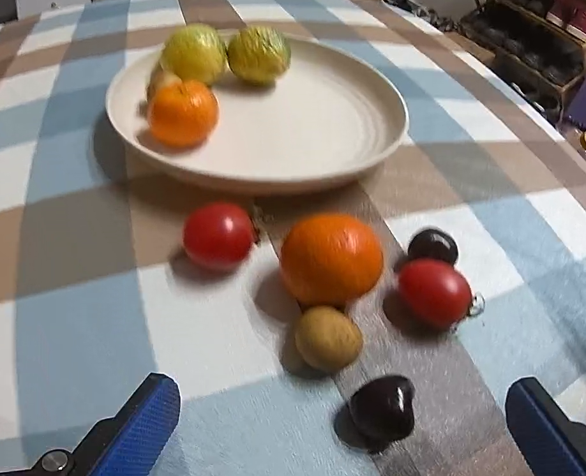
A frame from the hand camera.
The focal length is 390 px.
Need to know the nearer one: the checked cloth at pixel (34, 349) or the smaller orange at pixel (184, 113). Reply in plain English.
The closer one is the checked cloth.
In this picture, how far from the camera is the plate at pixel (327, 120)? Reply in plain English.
34.4 centimeters from the camera.
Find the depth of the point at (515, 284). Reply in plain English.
Roughly 25.7 centimeters.
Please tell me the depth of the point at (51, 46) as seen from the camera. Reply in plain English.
The camera is 42.2 centimeters from the point at (51, 46).
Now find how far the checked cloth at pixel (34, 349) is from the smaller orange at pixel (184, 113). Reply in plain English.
18.4 centimeters or so.
